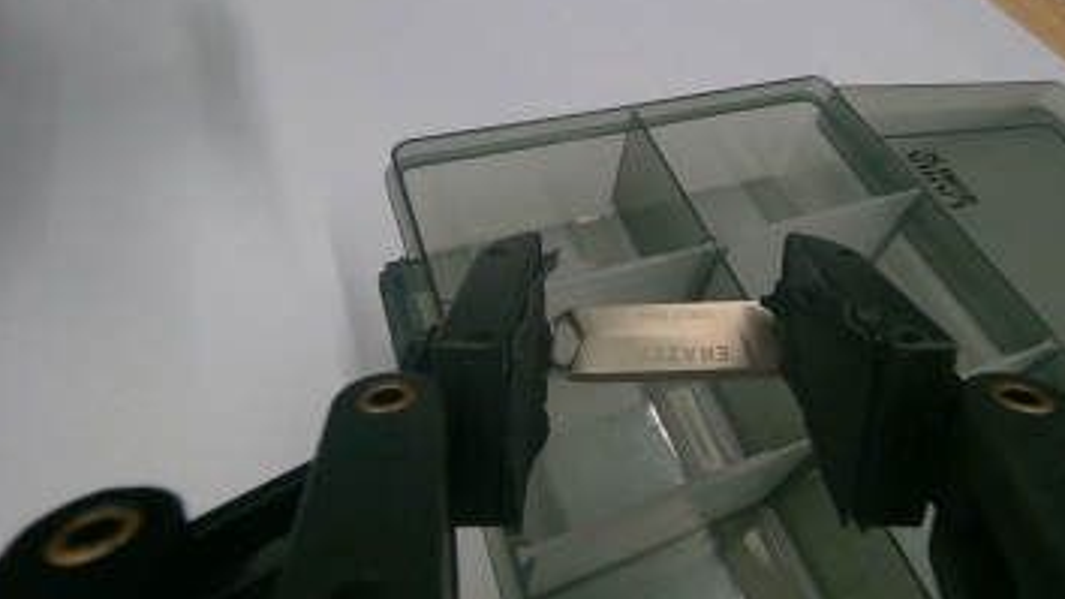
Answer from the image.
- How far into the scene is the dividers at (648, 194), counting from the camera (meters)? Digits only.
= 0.178
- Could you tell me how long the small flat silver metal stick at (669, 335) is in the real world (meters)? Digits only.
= 0.028
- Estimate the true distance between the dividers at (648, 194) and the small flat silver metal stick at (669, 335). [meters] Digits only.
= 0.091
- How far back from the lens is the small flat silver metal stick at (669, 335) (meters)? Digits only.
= 0.092
